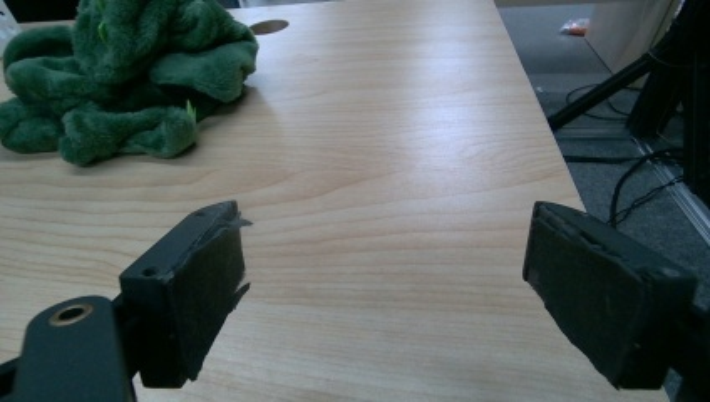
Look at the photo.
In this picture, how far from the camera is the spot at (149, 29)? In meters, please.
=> 0.244 meters
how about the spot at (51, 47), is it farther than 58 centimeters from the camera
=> no
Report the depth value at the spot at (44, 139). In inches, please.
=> 10.1 inches
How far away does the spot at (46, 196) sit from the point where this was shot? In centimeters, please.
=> 22.3 centimeters
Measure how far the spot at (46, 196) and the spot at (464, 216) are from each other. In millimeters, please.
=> 249 millimeters
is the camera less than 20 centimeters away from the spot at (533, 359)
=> yes
